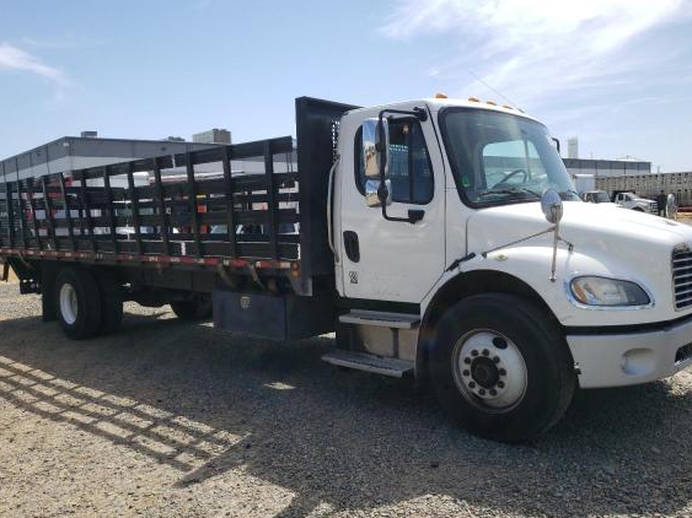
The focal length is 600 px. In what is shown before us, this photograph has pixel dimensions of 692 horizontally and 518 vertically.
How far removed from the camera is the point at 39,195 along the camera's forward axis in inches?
350

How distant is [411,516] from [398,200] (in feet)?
7.89

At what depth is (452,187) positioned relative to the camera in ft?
15.0

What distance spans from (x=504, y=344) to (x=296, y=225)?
7.14 feet

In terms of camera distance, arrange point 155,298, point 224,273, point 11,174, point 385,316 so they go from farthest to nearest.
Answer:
point 11,174
point 155,298
point 224,273
point 385,316

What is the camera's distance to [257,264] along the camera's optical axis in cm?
566

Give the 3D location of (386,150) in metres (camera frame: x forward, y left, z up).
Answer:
(4.54, -0.31, 0.82)

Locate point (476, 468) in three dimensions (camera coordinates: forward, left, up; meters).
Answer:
(3.86, -0.84, -1.36)

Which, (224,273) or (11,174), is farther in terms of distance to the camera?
(11,174)

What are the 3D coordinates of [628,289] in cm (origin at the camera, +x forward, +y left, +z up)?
(385, -181, -19)

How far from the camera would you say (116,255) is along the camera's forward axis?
7.43 m

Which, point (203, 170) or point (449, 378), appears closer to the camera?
point (449, 378)

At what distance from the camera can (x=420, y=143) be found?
4.75 metres

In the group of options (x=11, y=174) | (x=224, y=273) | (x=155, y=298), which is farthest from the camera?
(x=11, y=174)

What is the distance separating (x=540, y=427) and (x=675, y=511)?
0.95m

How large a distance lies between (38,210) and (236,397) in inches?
203

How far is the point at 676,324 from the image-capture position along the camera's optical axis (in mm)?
3996

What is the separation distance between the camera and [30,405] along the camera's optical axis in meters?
5.66

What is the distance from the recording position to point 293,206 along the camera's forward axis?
5428 mm

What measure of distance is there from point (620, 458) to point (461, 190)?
2146 mm

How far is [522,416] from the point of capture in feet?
13.3

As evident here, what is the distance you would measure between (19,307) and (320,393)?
361 inches
